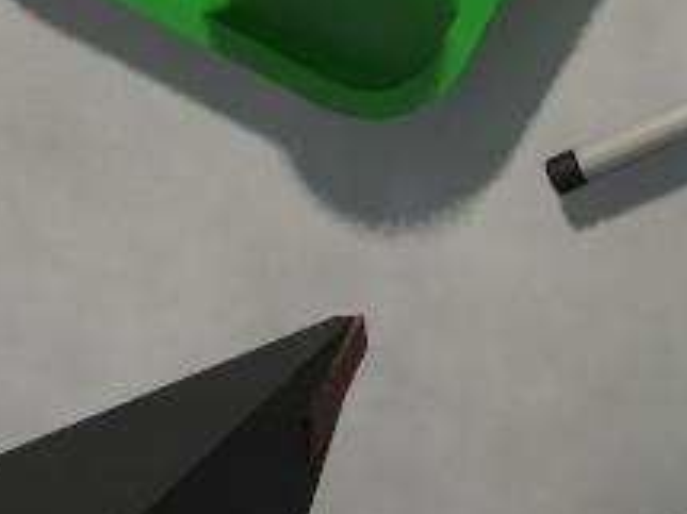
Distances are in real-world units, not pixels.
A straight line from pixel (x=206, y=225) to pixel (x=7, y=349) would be 74 mm long.
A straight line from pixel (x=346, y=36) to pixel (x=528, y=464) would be 134 mm long.
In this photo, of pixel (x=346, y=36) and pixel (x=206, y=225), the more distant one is pixel (x=206, y=225).
